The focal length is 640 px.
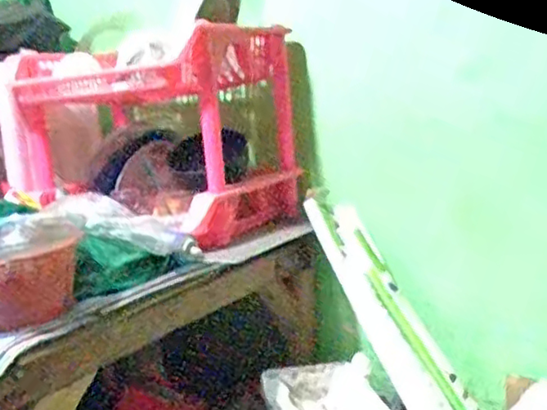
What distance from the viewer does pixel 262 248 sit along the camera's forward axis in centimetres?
106.3

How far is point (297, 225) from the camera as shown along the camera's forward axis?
113.1 centimetres

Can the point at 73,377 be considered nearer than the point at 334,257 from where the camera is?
Yes

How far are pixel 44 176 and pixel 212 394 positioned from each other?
21.38 inches

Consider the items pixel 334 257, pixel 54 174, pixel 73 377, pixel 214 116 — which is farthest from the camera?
pixel 54 174

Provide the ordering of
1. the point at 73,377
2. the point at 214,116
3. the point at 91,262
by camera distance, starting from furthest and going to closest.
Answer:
1. the point at 214,116
2. the point at 91,262
3. the point at 73,377

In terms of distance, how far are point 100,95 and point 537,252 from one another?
797 mm

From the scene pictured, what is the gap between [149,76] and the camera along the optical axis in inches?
39.03

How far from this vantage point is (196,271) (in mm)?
954

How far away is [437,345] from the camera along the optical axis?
42.73 inches

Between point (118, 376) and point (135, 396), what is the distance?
0.191 feet

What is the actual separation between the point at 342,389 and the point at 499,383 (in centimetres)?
26.3

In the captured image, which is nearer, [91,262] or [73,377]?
[73,377]

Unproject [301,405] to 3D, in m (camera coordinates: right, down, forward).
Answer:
(0.047, 0.342, 1.099)

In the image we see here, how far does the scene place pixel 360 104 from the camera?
3.748ft

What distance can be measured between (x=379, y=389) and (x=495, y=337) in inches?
8.54

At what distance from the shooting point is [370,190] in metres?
1.15

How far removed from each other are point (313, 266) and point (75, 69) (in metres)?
0.55

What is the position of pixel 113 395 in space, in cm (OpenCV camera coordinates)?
(-21.6, 25.8, 86.0)

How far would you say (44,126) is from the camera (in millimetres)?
1187

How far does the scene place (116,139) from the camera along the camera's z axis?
47.23 inches

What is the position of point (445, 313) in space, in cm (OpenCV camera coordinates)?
(29.3, 18.5, 111.8)

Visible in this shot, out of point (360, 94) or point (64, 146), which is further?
point (64, 146)
